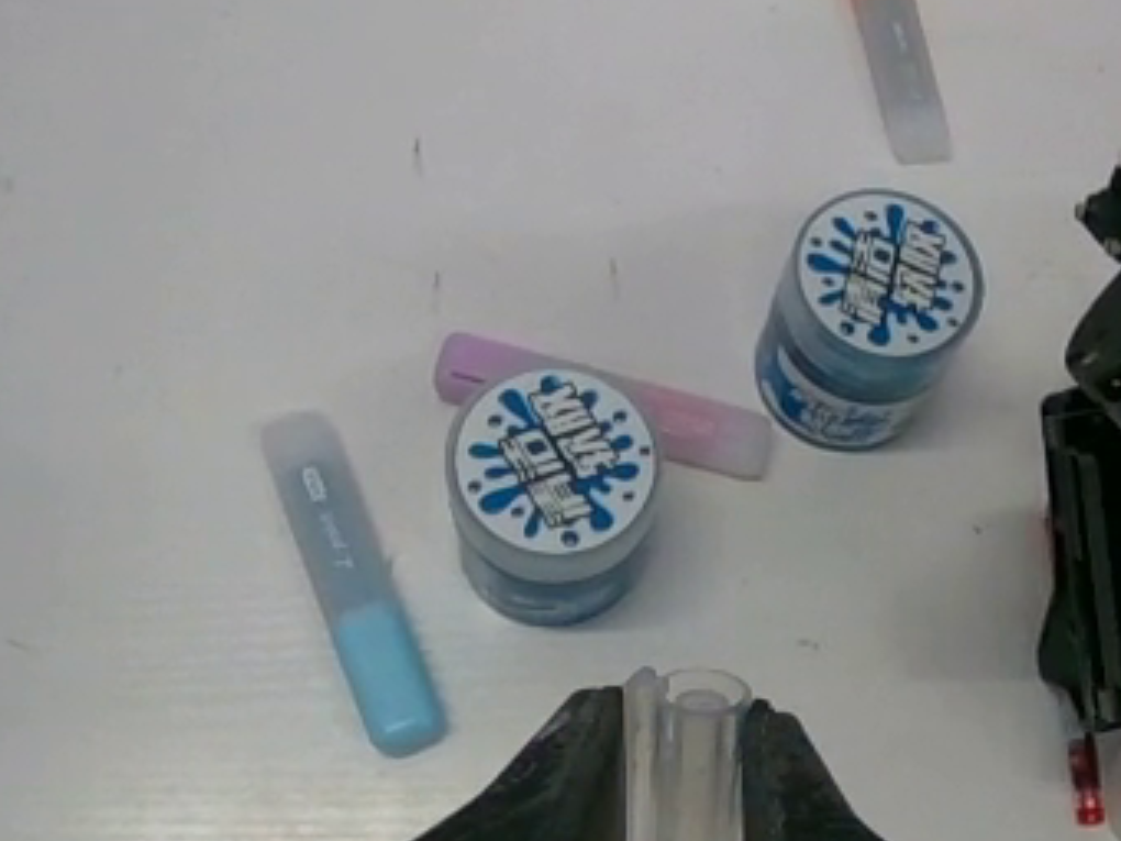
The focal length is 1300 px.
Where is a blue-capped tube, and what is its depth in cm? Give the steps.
Location: (357, 591)
Endpoints: (291, 418), (416, 751)
Apparent size = √((416 - 291)² + (751 - 418)²) = 356 px
True size ≈ 12.0 cm
Depth = focal length · true size / apparent size = 1300 · 12.0 / 356 = 43.8 cm
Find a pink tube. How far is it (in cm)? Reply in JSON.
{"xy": [687, 427], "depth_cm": 45.1}
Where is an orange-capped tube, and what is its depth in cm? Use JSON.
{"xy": [891, 31], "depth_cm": 51.7}
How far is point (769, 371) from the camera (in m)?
0.451
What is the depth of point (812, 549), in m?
0.457
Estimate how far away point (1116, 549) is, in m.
0.348
